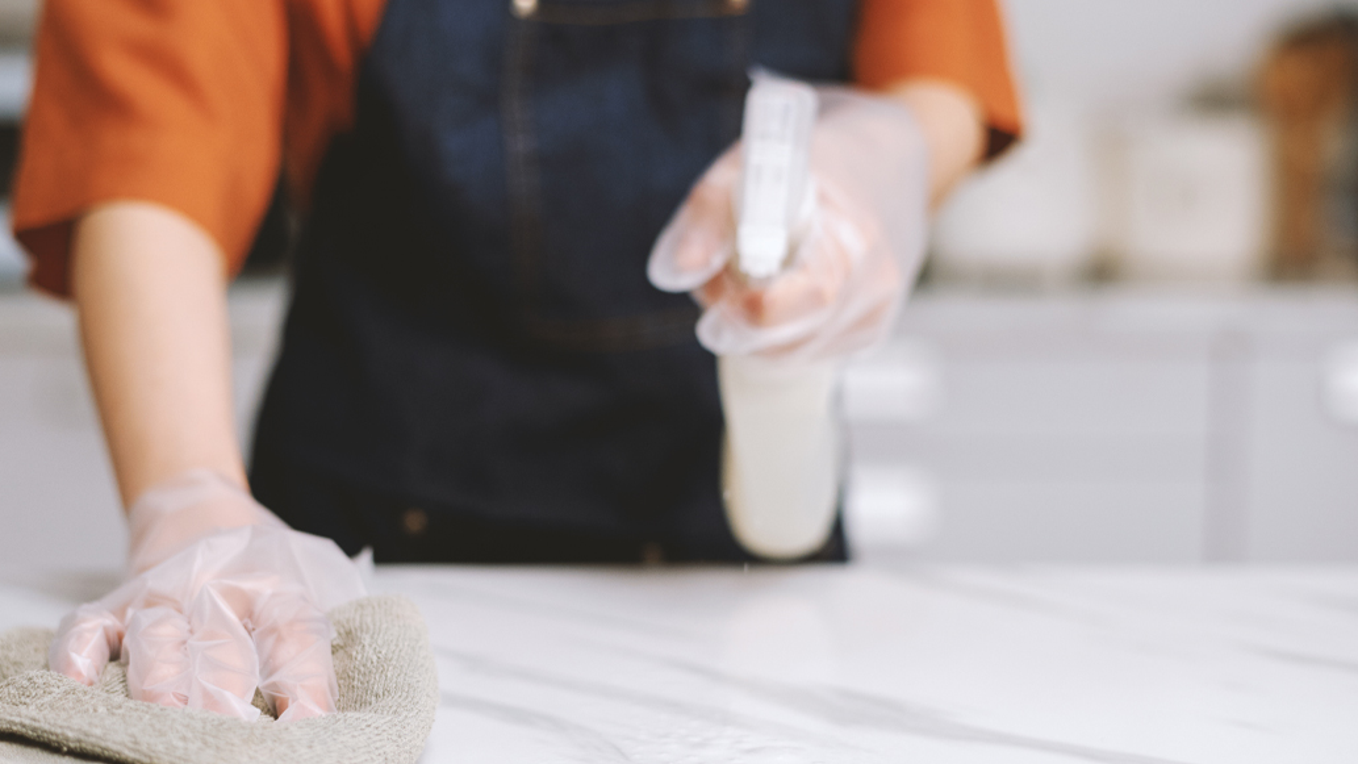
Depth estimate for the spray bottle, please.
approx. 76.1 cm
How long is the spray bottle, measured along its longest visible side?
approx. 21.4 cm
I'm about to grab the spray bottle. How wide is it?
approx. 5.3 cm
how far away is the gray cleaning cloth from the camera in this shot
approx. 50.5 cm
